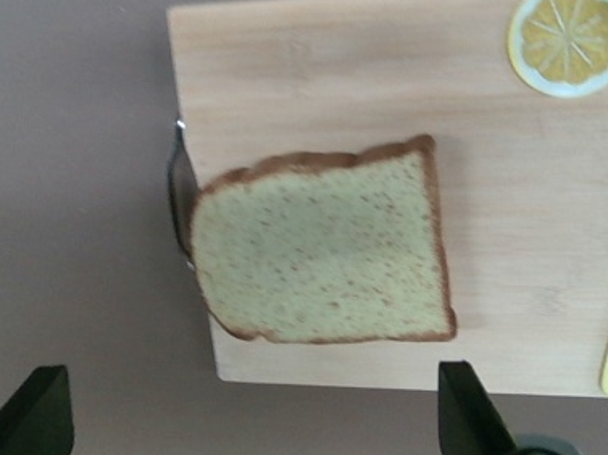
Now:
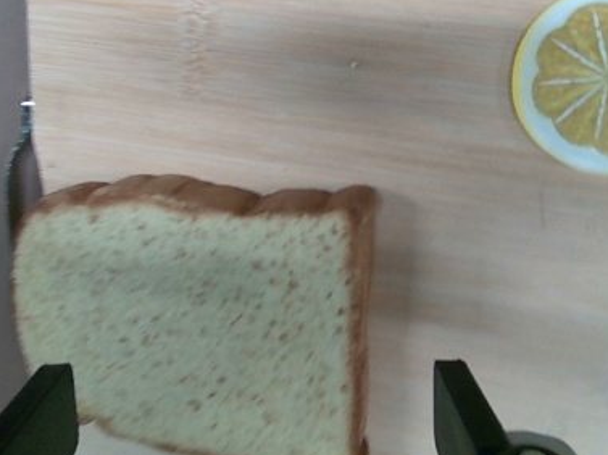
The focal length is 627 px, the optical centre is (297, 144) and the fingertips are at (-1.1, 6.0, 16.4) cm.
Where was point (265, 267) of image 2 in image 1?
[371, 198]
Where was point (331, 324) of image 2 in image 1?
[420, 227]
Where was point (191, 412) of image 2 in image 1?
[332, 311]
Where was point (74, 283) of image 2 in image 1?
[238, 238]
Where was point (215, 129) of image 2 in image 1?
[317, 116]
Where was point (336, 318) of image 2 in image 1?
[423, 223]
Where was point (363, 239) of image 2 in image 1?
[433, 167]
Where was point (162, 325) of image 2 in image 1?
[304, 254]
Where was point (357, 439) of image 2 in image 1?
[448, 304]
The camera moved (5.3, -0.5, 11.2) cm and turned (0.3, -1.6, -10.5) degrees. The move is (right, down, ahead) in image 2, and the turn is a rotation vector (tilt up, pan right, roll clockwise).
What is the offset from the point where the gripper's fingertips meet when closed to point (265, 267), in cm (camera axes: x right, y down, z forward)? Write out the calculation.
In image 1: (371, 198)
Lens distortion: small
With the camera's turn undone = (371, 198) rotated by (-0.3, 1.6, 10.5) degrees = (377, 216)
Parallax in x = 377 − 265 = 112 px
Pixels from centre = 377 − 297 = 80 px
Depth = (focal length × move right − pixels from centre × move ahead) ÷ parallax = (627 × 5.3 − 80 × 11.2) ÷ 112 = (3323.1 − 896) ÷ 112 = 2427.1 ÷ 112 = 21.7 cm
Right of the camera = (x − centre x) × depth ÷ focal length = (265 − 297) × 21.7 ÷ 627 = -1.1 cm
Down from the camera = (y − centre y) × depth ÷ focal length = (267 − 144) × 21.7 ÷ 627 = 4.3 cm
Offset = (right, down, depth) − fingertips = (-1.1, 4.3, 21.7) − (-1.1, 6.0, 16.4) = (0.0, -1.7, 5.3) cm
Is that point where the fingertips would close? no
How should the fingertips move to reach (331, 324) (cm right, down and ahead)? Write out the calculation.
In image 1: (420, 227)
Lens distortion: small
With the camera's turn undone = (420, 227) rotated by (-0.3, 1.6, 10.5) degrees = (421, 254)
Parallax in x = 421 − 331 = 90 px
Pixels from centre = 421 − 297 = 124 px
Depth = (focal length × move right − pixels from centre × move ahead) ÷ parallax = (627 × 5.3 − 124 × 11.2) ÷ 90 = (3323.1 − 1388.8) ÷ 90 = 1934.3 ÷ 90 = 21.5 cm
Right of the camera = (x − centre x) × depth ÷ focal length = (331 − 297) × 21.5 ÷ 627 = 1.2 cm
Down from the camera = (y − centre y) × depth ÷ focal length = (324 − 144) × 21.5 ÷ 627 = 6.2 cm
Offset = (right, down, depth) − fingertips = (1.2, 6.2, 21.5) − (-1.1, 6.0, 16.4) = (2.3, 0.2, 5.1) cm
Is that point where the fingertips would close? no
